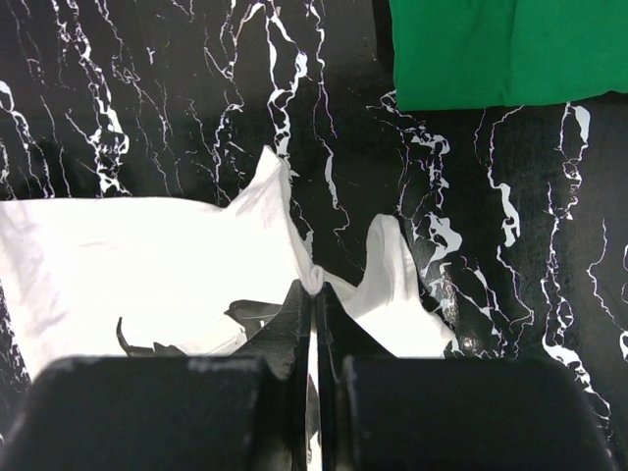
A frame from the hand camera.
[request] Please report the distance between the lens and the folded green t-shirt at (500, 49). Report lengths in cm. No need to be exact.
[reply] That's 25 centimetres.
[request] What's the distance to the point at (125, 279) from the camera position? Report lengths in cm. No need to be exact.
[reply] That's 46 centimetres.
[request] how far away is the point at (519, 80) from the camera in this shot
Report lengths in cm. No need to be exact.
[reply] Depth: 26 centimetres.
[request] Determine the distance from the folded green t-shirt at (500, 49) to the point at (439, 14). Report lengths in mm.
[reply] About 47 millimetres.
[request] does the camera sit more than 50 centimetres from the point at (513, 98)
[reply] No
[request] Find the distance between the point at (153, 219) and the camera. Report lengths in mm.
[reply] Maybe 422 millimetres.
